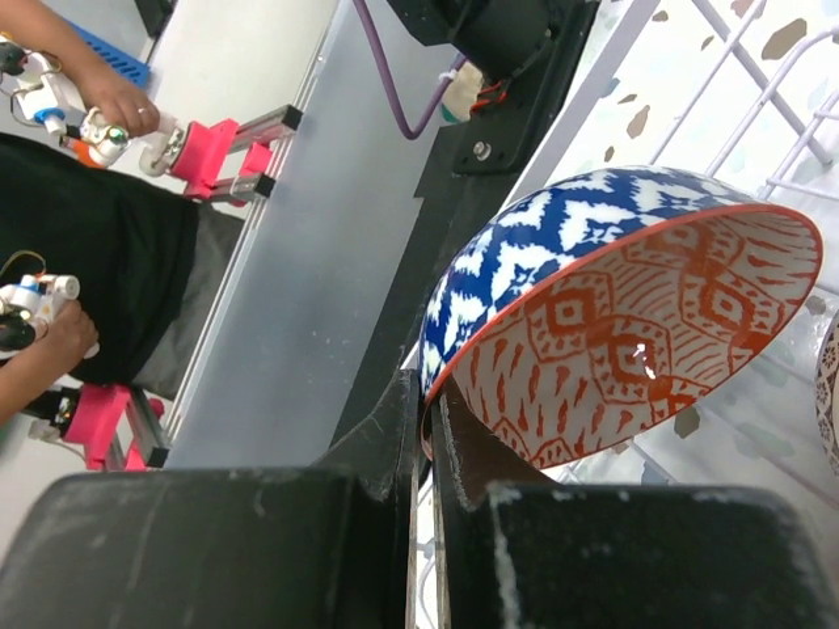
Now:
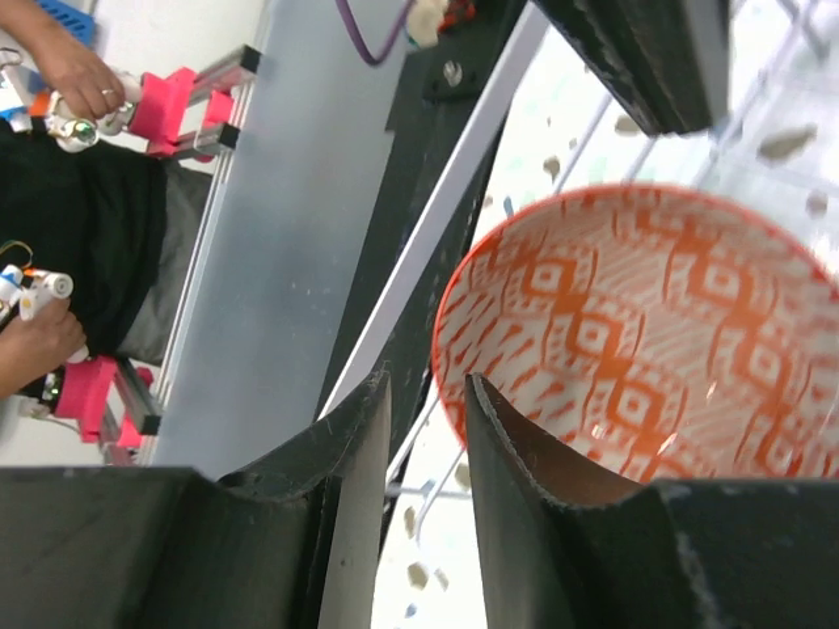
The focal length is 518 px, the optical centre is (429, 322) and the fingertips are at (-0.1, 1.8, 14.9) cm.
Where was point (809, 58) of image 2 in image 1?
[816, 165]
